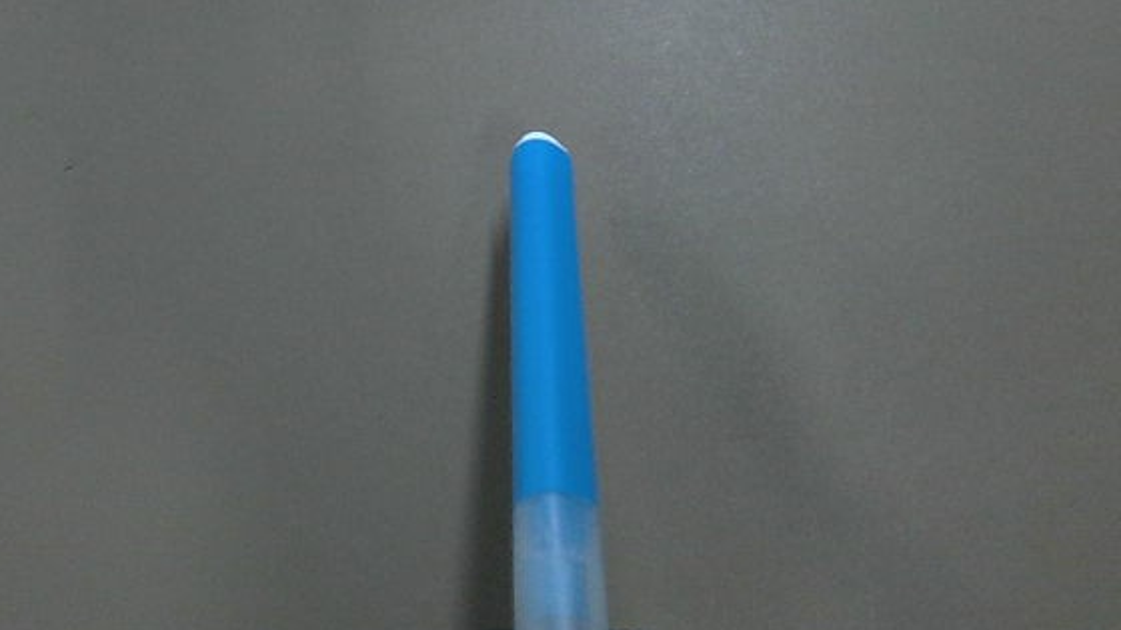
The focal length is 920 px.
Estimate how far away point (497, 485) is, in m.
0.219
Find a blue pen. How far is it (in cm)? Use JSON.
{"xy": [563, 627], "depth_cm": 14.3}
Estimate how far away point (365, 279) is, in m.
0.235
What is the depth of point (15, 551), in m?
0.220
